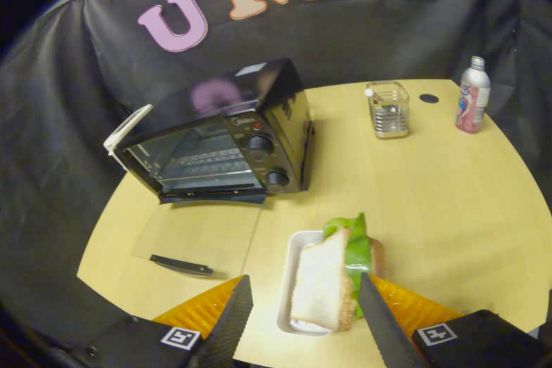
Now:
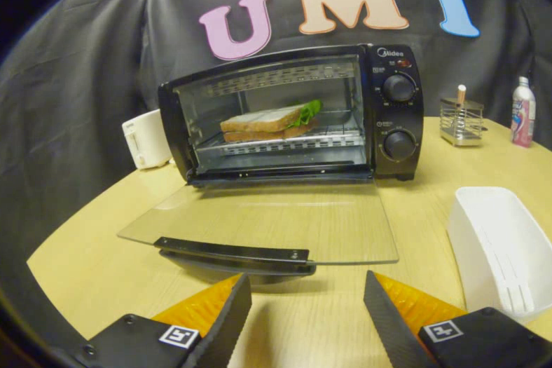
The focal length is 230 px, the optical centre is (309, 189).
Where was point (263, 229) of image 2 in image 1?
[204, 237]
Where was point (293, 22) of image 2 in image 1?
[224, 8]
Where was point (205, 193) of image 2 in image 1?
[174, 204]
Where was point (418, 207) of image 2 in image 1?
[295, 224]
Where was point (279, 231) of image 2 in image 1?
[211, 239]
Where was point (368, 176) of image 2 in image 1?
[264, 196]
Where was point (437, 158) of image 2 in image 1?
[344, 160]
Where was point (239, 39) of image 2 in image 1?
[180, 32]
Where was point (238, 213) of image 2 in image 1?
[192, 223]
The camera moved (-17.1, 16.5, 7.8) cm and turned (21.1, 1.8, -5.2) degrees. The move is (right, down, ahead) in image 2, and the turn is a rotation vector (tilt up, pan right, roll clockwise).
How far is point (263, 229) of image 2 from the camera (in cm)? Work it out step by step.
In image 1: (204, 237)
Lens distortion: too large to triangulate
Depth by eye ≈ 24.2 cm
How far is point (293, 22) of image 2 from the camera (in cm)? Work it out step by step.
In image 1: (224, 8)
Lens distortion: too large to triangulate
Depth by eye ≈ 54.4 cm
